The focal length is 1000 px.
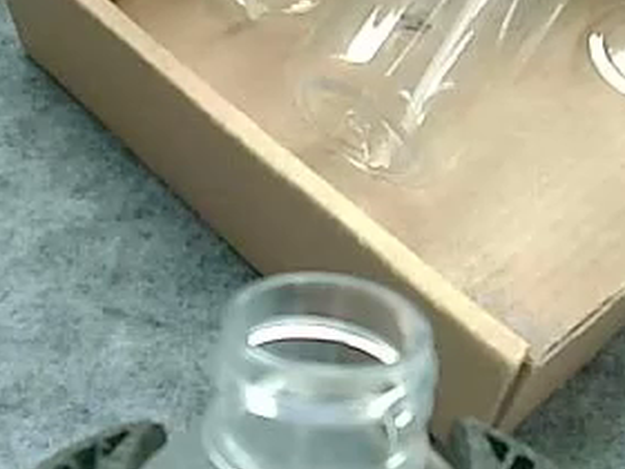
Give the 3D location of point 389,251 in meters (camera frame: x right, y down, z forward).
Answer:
(0.013, 0.003, 0.174)

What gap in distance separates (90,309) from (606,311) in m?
0.105

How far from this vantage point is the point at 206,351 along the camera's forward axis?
0.208m

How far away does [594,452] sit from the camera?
0.201 m

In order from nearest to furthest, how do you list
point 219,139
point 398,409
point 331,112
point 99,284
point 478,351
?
point 398,409, point 478,351, point 219,139, point 99,284, point 331,112

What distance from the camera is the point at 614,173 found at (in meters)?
0.240

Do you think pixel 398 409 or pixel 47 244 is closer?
pixel 398 409

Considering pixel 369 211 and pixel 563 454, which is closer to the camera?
pixel 563 454

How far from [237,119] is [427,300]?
2.01 inches

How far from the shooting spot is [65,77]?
0.239 metres

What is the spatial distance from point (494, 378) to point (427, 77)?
98 mm

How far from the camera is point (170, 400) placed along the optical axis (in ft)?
0.660

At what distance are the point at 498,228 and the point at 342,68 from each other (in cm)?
5.6

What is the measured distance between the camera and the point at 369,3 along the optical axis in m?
0.244

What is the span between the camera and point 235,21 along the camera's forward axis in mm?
262

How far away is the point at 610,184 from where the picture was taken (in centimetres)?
23.7

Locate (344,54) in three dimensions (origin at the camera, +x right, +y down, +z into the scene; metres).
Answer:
(0.008, -0.043, 0.245)

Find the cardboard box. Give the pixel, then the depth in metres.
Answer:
(219,141), 0.193 metres
